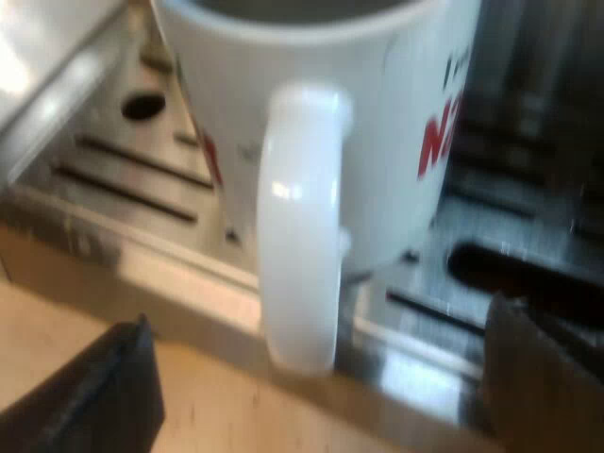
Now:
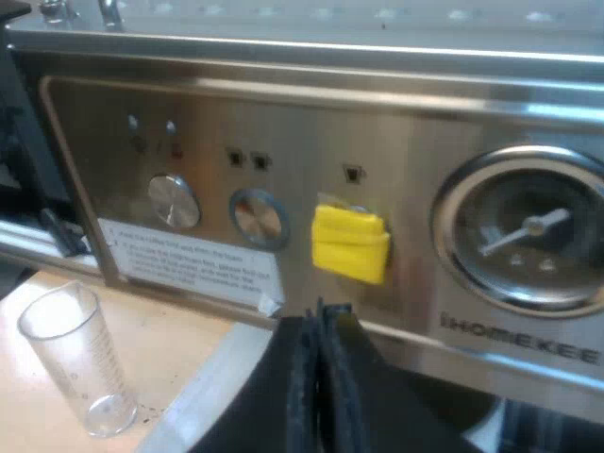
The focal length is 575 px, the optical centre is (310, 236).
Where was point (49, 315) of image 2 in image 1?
out of view
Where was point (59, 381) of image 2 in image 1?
out of view
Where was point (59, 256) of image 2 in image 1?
out of view
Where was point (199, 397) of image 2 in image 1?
[43, 47]
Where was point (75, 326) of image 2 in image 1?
out of view
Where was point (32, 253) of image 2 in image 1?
out of view
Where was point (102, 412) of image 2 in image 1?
out of view
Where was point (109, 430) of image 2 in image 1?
out of view
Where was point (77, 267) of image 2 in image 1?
out of view
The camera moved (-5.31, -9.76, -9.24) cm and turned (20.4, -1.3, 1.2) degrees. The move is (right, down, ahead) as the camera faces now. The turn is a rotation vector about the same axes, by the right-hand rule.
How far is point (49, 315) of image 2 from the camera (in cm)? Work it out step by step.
Same point in image 1: out of view, so can't triangulate
Depth by eye ≈ 42.0 cm
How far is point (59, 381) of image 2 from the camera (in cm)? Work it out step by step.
Same point in image 1: out of view, so can't triangulate
Depth by eye ≈ 42.2 cm
